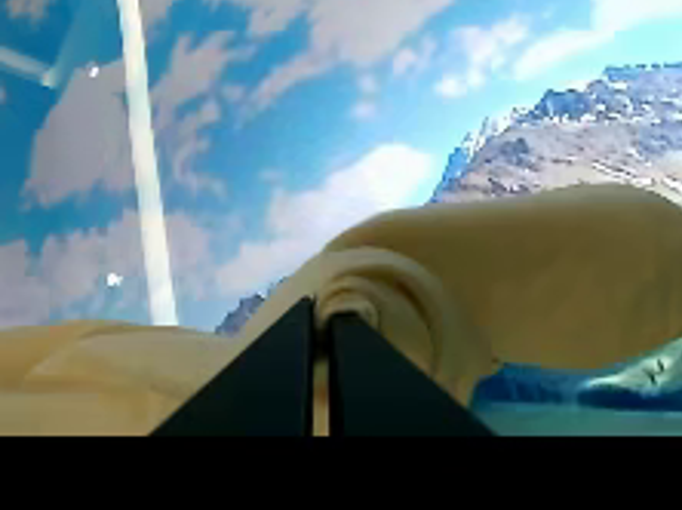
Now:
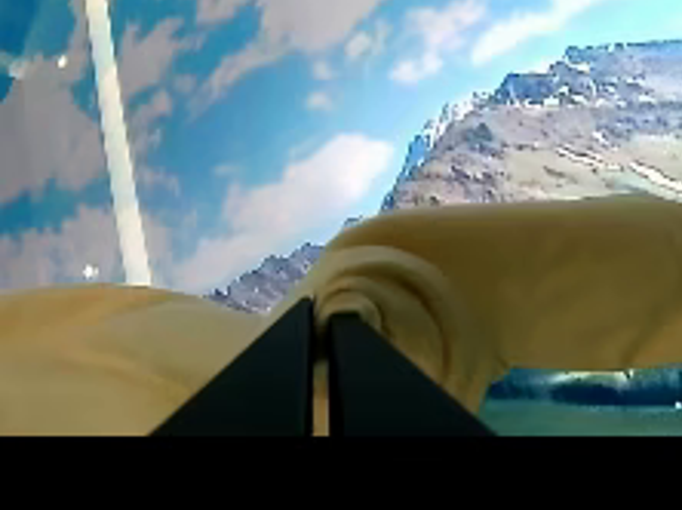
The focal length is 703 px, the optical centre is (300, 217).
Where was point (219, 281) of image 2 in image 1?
[259, 284]
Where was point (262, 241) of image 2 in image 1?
[299, 246]
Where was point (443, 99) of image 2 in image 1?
[483, 114]
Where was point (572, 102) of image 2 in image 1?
[609, 119]
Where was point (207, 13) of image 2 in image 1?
[258, 26]
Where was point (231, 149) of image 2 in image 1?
[275, 156]
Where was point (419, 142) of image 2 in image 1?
[459, 154]
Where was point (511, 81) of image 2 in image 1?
[550, 97]
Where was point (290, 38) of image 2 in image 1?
[335, 51]
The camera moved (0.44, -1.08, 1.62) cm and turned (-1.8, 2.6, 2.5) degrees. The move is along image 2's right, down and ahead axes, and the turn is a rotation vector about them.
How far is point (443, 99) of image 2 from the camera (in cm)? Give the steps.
Match in image 1: (483, 114)
Lens distortion: small
Corrected for the turn = (483, 114) rotated by (1.8, -2.6, -2.5) degrees = (445, 85)
Parallax in y = 85 - 99 = -14 px
Pixels from centre = 85 - 217 = -132 px
Depth = (focal length · move down - pixels from centre · move ahead) / parallax = (703 · (-1.08) - (-132) · 1.62) / (-14) = (-759.24 - (-213.84)) / (-14) = -545.4 / (-14) = 39.0 cm
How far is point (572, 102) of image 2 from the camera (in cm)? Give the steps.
Match in image 1: (609, 119)
Lens distortion: small
Corrected for the turn = (609, 119) rotated by (1.8, -2.6, -2.5) degrees = (568, 86)
Parallax in y = 86 - 102 = -16 px
Pixels from centre = 86 - 217 = -131 px
Depth = (focal length · move down - pixels from centre · move ahead) / parallax = (703 · (-1.08) - (-131) · 1.62) / (-16) = (-759.24 - (-212.22)) / (-16) = -547.02 / (-16) = 34.2 cm
